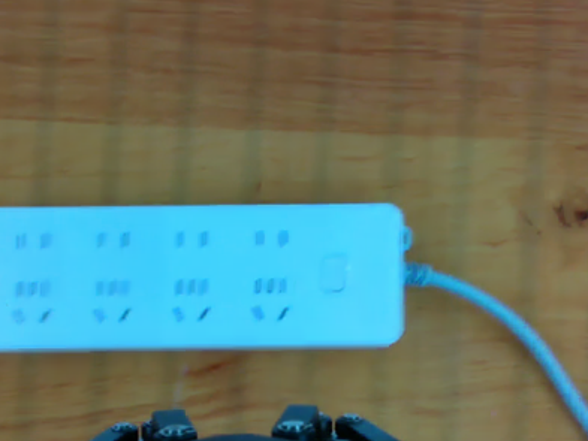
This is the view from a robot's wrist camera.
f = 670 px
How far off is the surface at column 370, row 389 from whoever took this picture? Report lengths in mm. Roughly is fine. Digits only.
385
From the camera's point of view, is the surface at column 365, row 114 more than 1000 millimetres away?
No
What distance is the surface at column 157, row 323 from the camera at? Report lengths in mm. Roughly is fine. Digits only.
351
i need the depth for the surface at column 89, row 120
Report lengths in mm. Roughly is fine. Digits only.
384
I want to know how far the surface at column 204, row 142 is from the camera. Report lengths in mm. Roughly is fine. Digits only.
388
